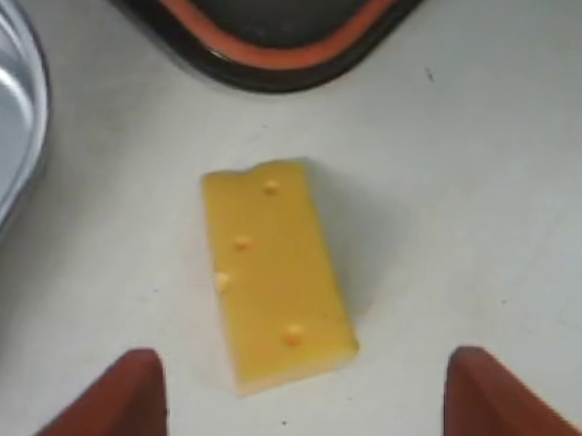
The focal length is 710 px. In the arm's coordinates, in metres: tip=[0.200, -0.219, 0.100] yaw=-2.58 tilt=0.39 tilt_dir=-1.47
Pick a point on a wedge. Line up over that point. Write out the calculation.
Wedge: pixel (275, 274)
Going straight down, the gripper lands at: (260, 337)
Offset right in the picture ≈ 0.005 m
Offset up in the picture ≈ 0.014 m
Picture right, in the arm's axes = (cos(yaw), sin(yaw)) = (cos(-2.58), sin(-2.58)) = (-0.846, -0.533)
Picture up, in the arm's axes = (-sin(yaw), cos(yaw)) = (0.533, -0.846)
Move = offset right × picture right + offset up × picture up = 0.005 × (-0.846, -0.533) + 0.014 × (0.533, -0.846) = (0.003, -0.015) m
New position = tip + move = (0.200, -0.219) + (0.003, -0.015) = (0.203, -0.234) m
Distance to move = √(0.003² + (-0.015)²) = 0.015 m
Already lined up (within 0.02 m)? 0.015 < 0.02, so yes
